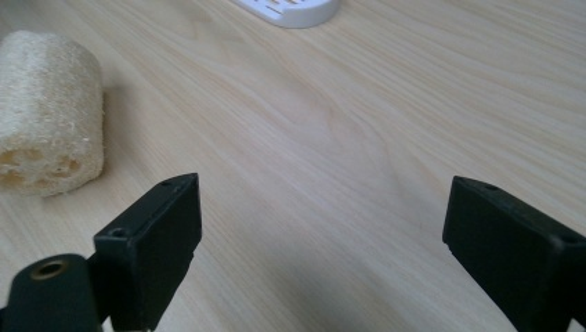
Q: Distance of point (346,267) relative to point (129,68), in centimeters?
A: 19.7
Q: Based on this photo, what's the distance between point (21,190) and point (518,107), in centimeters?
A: 28.2
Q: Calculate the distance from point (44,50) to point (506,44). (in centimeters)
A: 29.2
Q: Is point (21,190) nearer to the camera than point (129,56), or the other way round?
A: point (21,190)
